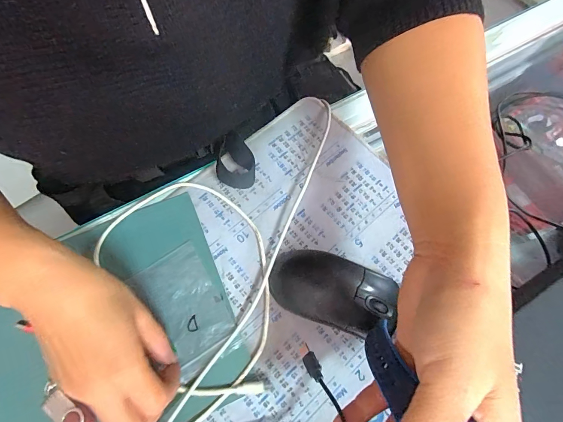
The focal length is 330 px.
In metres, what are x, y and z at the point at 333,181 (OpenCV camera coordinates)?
(0.052, -0.030, 0.333)

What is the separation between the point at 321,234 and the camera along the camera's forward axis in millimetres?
313

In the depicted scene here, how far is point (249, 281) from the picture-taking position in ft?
0.97

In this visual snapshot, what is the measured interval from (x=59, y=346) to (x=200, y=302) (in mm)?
106

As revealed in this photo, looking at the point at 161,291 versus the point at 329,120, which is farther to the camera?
the point at 329,120

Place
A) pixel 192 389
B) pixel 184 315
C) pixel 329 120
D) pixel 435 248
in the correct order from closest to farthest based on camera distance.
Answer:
pixel 435 248, pixel 192 389, pixel 184 315, pixel 329 120

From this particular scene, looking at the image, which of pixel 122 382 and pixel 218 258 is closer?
pixel 122 382

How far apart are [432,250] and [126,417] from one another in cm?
21.4

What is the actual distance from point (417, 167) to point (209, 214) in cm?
19.9

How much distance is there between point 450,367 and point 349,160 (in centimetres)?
24.3

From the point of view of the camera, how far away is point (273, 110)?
1.195 ft

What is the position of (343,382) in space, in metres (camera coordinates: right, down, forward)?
(0.050, 0.140, 0.267)

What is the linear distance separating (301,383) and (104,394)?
0.14m

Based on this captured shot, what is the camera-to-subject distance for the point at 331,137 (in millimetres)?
351

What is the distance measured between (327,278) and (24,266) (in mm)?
212

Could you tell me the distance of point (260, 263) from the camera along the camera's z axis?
11.82 inches

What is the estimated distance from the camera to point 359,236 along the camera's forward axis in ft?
1.02

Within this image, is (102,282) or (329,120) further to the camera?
(329,120)

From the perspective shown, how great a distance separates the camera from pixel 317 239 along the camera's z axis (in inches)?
12.25

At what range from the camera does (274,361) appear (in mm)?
272

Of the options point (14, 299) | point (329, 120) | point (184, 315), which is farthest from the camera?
point (329, 120)

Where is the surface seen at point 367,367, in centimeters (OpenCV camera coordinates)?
(7.0, 12.9, 26.9)

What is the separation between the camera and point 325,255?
0.28 m
